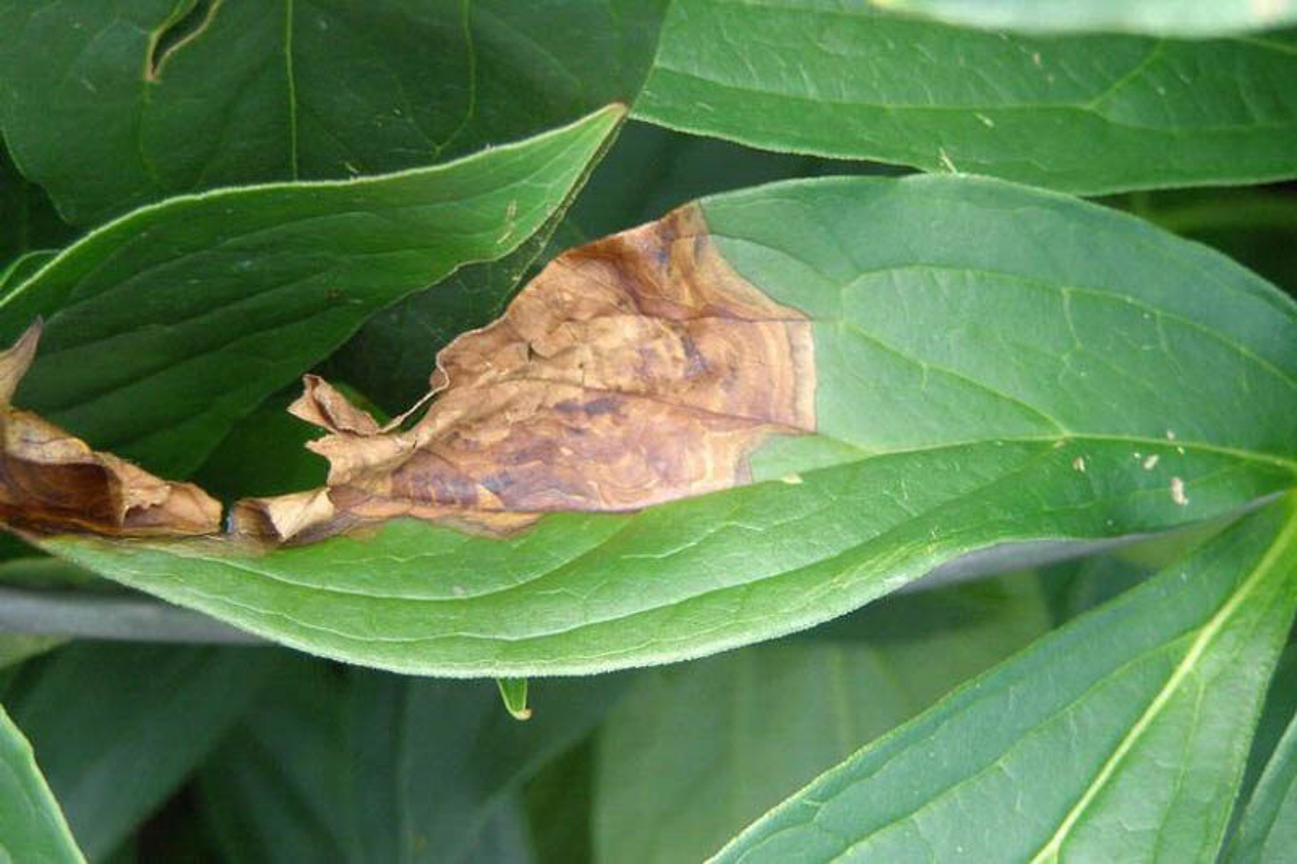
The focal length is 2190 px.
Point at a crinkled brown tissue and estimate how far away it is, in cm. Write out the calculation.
Location: (573, 396)
Edge pixels: (237, 522), (801, 318)
Apparent size = √((801 - 237)² + (522 - 318)²) = 600 px
Real size ≈ 5.0 cm
Depth = focal length × real size / apparent size = 2190 × 5.0 / 600 = 18.2 cm
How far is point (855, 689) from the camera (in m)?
0.242
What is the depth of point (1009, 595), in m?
0.239
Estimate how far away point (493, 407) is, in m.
0.182
